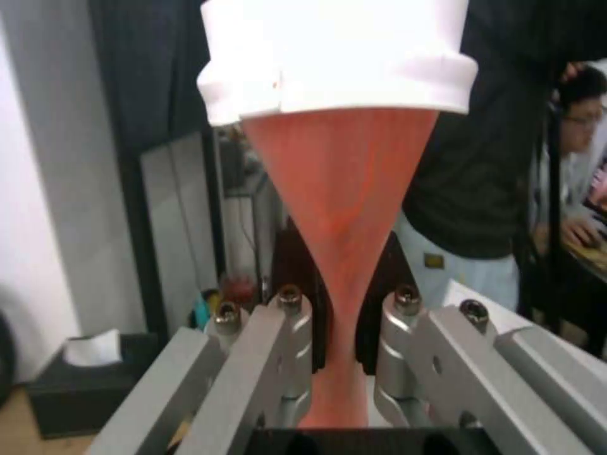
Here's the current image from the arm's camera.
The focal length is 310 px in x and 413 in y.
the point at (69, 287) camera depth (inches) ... 27
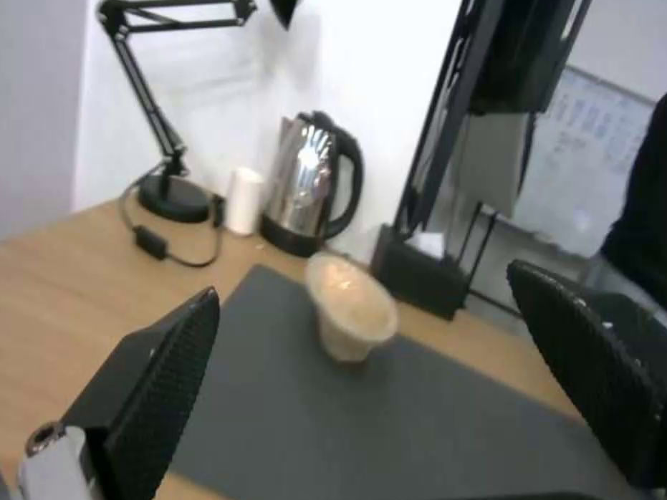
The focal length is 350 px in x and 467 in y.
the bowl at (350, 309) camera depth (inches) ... 23
